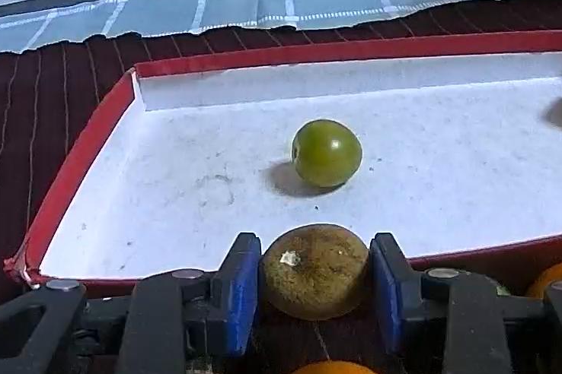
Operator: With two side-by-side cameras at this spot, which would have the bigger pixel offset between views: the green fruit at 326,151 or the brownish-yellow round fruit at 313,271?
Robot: the brownish-yellow round fruit
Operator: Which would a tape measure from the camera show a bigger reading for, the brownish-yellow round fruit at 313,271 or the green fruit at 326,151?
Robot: the green fruit
